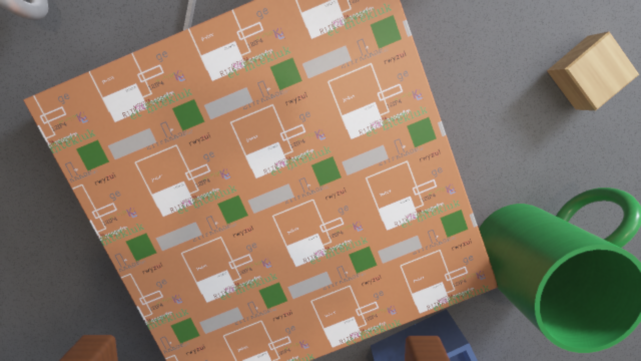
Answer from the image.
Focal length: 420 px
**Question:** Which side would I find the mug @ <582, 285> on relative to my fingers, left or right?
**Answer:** right

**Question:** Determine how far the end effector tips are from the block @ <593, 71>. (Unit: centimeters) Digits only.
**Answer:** 30

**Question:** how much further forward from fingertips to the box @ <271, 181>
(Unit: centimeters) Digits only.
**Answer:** 15

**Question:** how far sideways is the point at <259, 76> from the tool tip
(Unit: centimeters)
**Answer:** left: 2

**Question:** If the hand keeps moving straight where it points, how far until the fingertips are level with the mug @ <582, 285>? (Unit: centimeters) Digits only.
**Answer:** 15

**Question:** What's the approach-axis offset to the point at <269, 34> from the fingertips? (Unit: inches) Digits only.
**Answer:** 6

